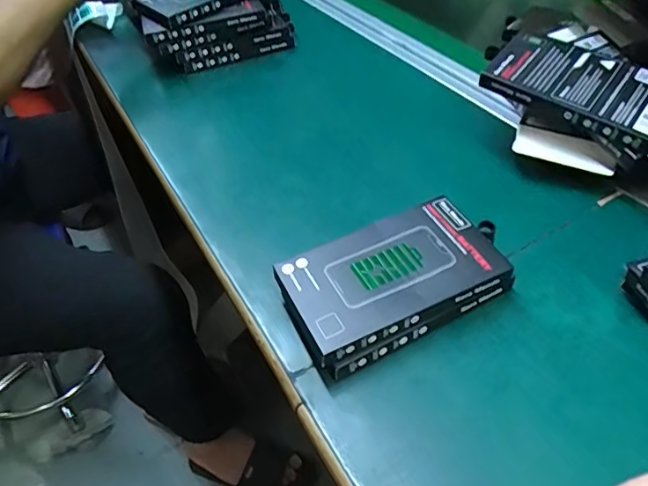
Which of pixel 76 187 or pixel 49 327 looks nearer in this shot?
pixel 49 327

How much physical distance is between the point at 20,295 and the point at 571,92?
0.713m

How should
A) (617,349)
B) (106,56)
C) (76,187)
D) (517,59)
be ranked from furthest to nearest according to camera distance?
1. (76,187)
2. (106,56)
3. (517,59)
4. (617,349)

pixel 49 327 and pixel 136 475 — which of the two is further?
pixel 136 475

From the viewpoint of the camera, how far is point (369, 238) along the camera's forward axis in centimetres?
34.2

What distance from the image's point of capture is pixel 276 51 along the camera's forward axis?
0.596m

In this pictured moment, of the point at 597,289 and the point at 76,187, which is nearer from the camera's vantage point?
the point at 597,289

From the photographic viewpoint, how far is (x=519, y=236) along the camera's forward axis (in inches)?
15.04

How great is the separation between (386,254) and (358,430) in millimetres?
109

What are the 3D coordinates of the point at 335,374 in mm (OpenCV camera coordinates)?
(7, 75, 296)

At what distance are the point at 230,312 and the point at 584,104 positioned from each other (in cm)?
83.6

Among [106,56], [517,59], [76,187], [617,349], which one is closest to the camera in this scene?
[617,349]

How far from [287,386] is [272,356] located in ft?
0.071

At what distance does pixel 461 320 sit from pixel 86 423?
35.71 inches

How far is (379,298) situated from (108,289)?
59.1 centimetres

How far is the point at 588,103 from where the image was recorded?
37.4 cm

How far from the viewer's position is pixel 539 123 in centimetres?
40.7

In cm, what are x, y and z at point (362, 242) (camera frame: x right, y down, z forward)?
(2.5, 0.0, 34.1)

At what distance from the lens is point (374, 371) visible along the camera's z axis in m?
0.305

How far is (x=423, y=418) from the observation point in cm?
28.1

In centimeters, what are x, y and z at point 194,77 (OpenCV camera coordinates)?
(-14.5, -18.4, 58.0)

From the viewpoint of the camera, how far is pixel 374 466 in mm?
266

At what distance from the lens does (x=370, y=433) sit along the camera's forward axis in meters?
0.279
